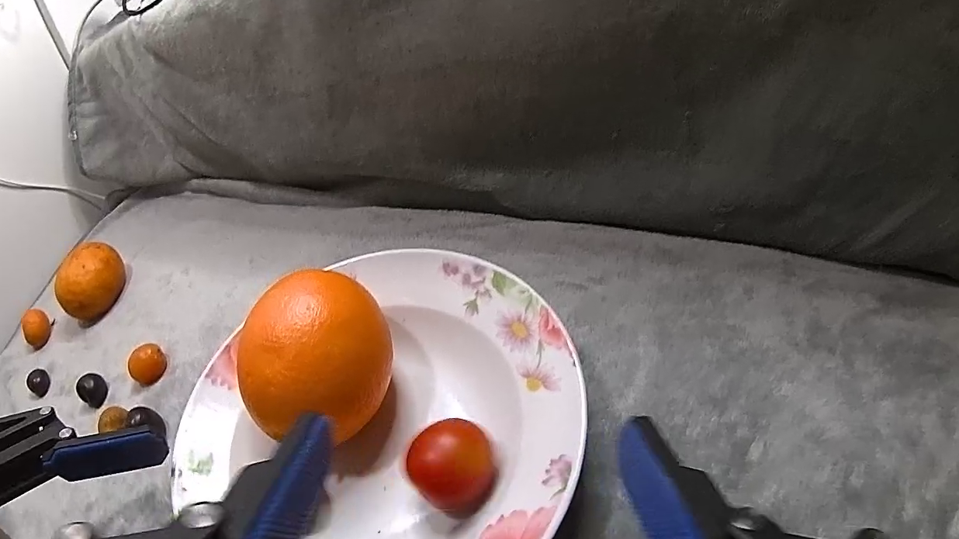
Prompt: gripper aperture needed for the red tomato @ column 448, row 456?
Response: approx. 3.0 centimetres

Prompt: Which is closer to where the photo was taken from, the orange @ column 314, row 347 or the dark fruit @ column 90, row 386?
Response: the orange

